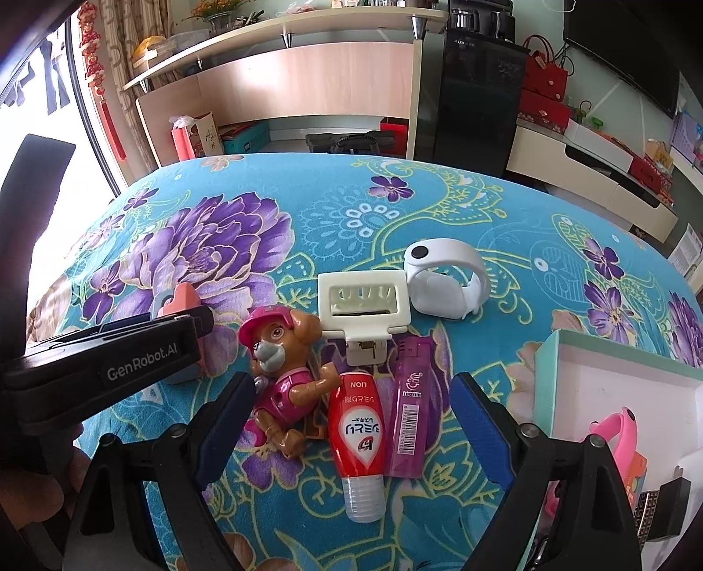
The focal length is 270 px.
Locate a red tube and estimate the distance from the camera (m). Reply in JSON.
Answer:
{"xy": [358, 435], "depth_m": 0.113}

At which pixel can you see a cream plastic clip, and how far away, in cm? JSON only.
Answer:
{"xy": [363, 303], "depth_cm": 14.8}

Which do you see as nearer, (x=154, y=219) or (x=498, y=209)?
(x=498, y=209)

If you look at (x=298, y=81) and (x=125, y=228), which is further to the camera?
(x=298, y=81)

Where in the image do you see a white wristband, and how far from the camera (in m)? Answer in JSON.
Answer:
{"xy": [444, 281], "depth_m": 0.168}

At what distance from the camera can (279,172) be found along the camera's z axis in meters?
0.284

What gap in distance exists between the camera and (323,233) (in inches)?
8.40

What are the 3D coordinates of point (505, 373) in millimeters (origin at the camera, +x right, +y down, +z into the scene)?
(95, 44, 142)

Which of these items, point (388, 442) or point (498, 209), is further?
point (498, 209)

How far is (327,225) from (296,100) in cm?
129.6

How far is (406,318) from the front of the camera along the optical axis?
0.476 feet

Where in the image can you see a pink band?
[624,433]

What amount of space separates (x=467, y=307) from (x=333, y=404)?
0.342 ft

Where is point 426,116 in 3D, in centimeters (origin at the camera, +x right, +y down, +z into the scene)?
(36.7, -89.4, 103.6)

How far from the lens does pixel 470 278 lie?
0.184m

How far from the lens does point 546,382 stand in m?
0.115

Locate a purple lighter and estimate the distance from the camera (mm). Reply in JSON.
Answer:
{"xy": [409, 409], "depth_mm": 127}

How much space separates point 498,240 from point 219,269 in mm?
236

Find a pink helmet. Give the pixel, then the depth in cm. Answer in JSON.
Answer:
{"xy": [286, 365], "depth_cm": 12.6}

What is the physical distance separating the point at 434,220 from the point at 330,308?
0.434 ft

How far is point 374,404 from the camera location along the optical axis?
0.125 metres

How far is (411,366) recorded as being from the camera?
141mm

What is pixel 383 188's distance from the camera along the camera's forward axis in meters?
0.244
